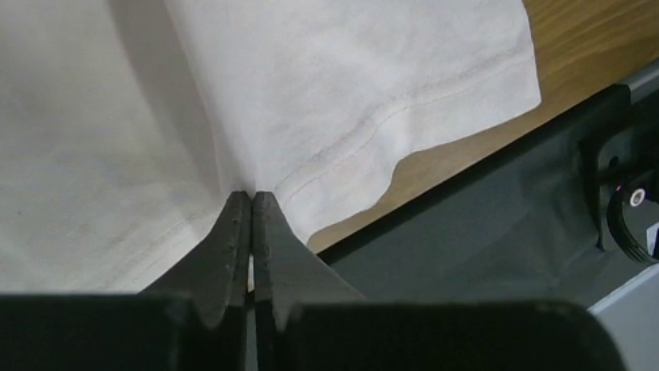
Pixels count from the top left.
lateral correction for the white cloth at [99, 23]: Left
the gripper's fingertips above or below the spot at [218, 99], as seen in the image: Below
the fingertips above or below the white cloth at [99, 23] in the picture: Below
